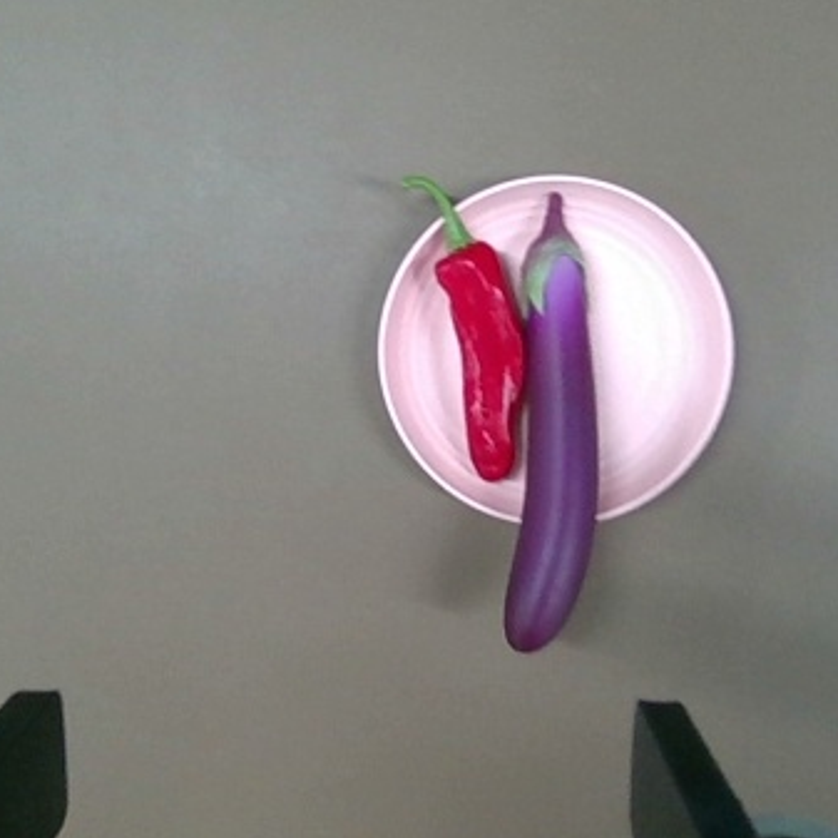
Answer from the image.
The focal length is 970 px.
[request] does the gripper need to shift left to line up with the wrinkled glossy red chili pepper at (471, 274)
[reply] no
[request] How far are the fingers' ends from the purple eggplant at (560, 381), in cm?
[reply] 37.2 cm
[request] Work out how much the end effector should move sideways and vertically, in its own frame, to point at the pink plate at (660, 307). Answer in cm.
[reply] right: 15.3 cm, up: 7.6 cm
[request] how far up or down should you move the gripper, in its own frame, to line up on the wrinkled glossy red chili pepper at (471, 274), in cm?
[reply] up: 9.4 cm
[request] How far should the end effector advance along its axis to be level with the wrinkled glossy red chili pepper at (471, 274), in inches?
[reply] 14.8 in
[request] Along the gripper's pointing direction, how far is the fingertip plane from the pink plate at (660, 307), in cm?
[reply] 39.8 cm
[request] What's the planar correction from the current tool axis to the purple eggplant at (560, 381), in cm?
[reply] right: 9.0 cm, up: 3.6 cm
